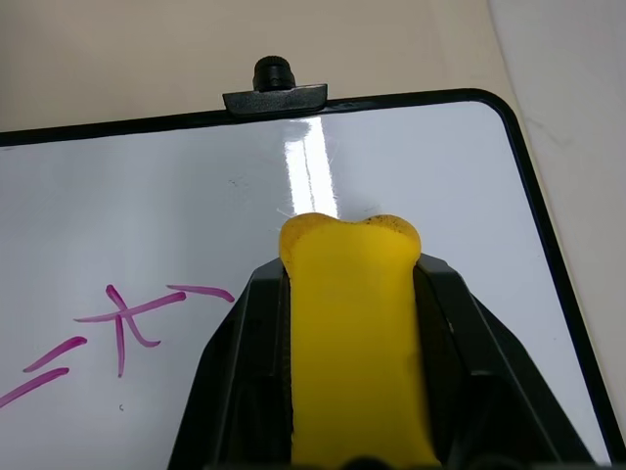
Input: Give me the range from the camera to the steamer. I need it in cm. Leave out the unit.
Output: not in frame
Input: Point to the eraser.
Output: column 358, row 332
